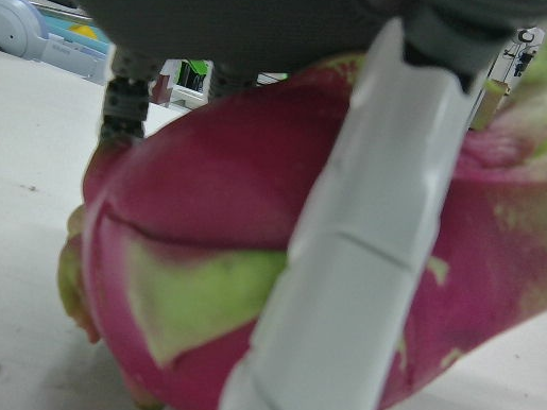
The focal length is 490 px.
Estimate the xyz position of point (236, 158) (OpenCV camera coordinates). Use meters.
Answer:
(-0.007, -0.009, 0.096)

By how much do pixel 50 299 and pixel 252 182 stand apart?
0.134 meters

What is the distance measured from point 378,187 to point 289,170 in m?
0.026

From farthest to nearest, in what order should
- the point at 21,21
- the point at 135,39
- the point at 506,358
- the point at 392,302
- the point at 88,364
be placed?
the point at 21,21 → the point at 506,358 → the point at 88,364 → the point at 135,39 → the point at 392,302

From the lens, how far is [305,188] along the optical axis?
92mm

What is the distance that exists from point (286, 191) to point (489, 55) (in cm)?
4.0

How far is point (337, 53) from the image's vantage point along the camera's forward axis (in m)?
0.098

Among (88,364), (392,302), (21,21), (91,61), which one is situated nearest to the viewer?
(392,302)

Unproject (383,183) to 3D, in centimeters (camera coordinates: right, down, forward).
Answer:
(1.6, -0.3, 7.0)

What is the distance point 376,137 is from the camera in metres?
0.072

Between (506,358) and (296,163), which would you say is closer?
(296,163)

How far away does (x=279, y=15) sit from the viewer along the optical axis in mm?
86

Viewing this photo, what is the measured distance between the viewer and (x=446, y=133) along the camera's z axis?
0.235 ft

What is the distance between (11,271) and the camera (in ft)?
0.647

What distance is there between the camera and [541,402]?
0.799 feet

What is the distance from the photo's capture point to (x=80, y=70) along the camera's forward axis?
609 mm

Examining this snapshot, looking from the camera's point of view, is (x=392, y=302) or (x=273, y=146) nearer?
(x=392, y=302)

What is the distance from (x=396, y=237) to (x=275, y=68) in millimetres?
51

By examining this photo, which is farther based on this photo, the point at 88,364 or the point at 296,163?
the point at 88,364

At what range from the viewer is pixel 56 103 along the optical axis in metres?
0.438

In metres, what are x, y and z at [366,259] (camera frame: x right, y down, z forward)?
(0.013, 0.008, 0.068)

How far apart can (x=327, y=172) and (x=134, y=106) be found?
99mm

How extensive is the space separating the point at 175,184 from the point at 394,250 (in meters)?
0.048
